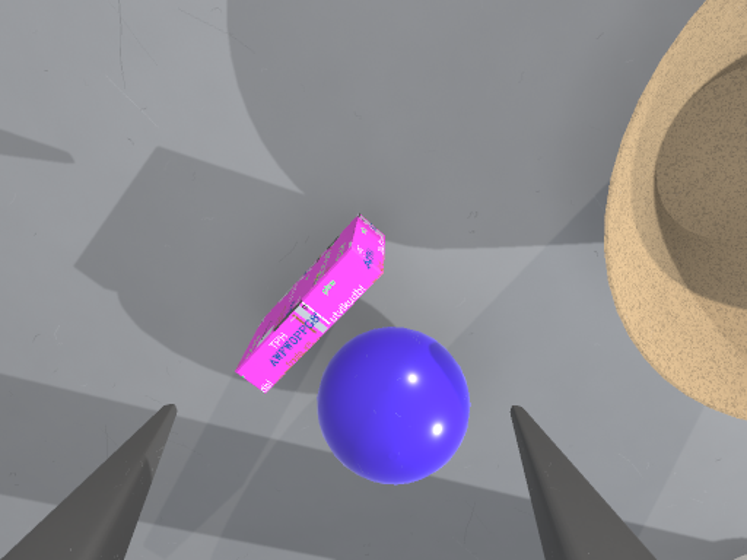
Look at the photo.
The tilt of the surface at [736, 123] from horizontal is 0°.
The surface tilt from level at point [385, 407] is 35°.
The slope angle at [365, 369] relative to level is 63°.
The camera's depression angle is 68°.
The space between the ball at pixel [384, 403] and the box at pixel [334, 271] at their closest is 0.6 inches.
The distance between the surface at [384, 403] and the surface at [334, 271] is 2.1 inches.
